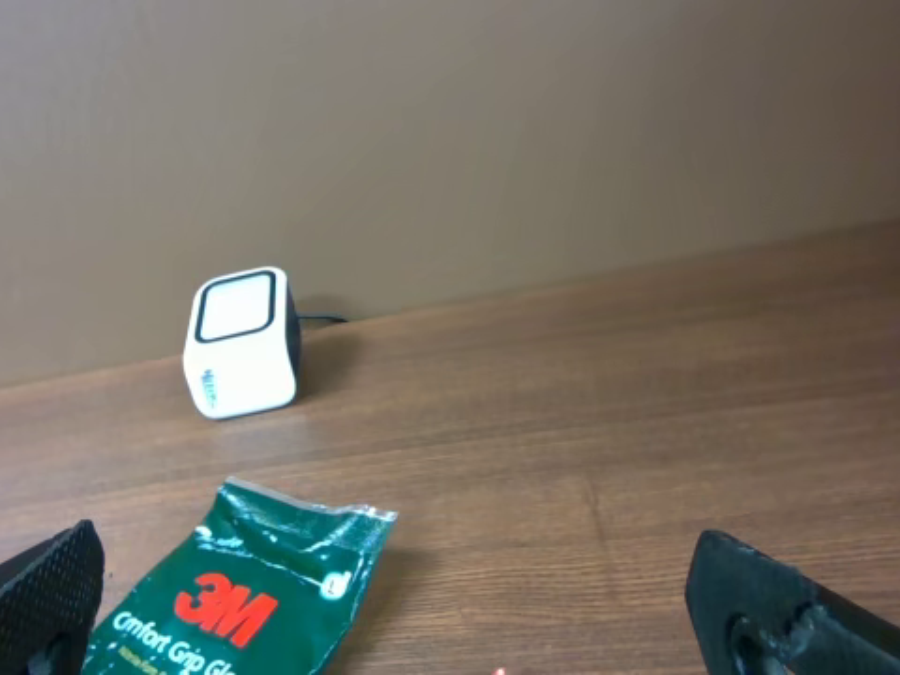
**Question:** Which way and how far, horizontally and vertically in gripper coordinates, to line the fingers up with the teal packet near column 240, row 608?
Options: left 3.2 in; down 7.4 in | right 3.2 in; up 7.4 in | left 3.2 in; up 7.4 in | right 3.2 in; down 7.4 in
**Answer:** left 3.2 in; down 7.4 in

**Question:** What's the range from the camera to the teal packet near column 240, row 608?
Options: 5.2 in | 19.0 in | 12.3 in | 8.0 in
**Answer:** 12.3 in

